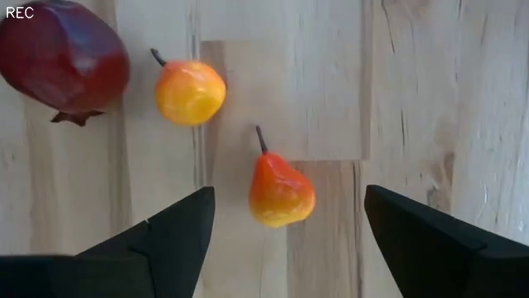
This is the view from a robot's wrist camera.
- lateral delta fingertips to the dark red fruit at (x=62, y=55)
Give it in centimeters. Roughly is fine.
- 9 centimeters left
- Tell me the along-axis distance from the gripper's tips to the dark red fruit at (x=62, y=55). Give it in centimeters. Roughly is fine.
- Roughly 1 centimeter
